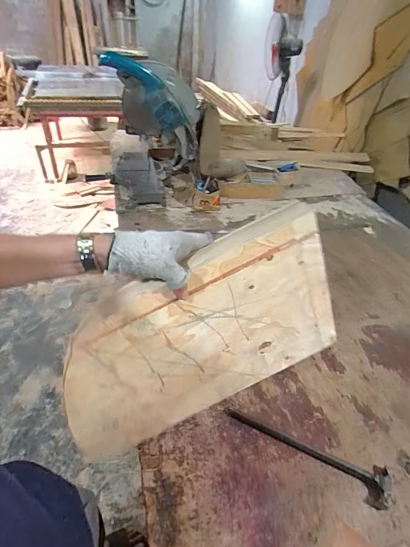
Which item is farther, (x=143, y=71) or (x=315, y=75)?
(x=315, y=75)

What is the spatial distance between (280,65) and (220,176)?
1.215 meters

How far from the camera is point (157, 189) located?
1.236 m

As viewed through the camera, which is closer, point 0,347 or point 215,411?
point 215,411

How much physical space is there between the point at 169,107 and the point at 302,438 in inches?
41.27

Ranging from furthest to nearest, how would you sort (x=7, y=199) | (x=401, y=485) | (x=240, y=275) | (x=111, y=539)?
(x=7, y=199) → (x=111, y=539) → (x=401, y=485) → (x=240, y=275)

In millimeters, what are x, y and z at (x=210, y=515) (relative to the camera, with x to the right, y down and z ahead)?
(9, 396, 531)

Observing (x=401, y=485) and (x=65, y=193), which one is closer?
(x=401, y=485)

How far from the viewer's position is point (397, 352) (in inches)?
30.46

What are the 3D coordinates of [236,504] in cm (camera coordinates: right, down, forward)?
(5.3, 38.7, 54.4)

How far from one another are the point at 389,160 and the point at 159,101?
44.93 inches

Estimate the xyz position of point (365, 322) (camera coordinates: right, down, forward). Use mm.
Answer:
(416, 126, 844)

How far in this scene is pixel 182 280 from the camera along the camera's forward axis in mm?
419

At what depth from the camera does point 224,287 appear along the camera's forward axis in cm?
46.6

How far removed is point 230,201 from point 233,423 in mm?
889

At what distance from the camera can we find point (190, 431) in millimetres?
631

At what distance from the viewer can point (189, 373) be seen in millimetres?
537

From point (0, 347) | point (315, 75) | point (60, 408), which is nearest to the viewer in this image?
point (60, 408)

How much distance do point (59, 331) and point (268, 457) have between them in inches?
55.14

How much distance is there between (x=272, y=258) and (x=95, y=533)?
495 mm

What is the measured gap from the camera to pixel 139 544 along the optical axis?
1.036m

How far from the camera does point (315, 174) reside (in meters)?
1.376

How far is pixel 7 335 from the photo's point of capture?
163.4cm
